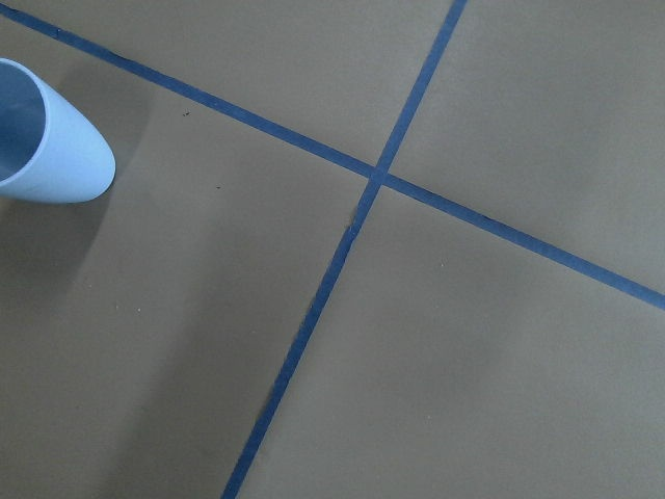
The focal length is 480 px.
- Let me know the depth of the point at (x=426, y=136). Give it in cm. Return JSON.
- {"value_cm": 37.2}
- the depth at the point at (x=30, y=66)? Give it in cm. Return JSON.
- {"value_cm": 38.8}
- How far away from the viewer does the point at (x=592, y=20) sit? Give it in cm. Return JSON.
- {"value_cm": 37.6}
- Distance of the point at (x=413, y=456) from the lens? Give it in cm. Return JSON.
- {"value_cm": 35.2}
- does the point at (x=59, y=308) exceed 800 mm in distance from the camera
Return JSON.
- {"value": false}
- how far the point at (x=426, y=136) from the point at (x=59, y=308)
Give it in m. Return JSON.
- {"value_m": 0.312}
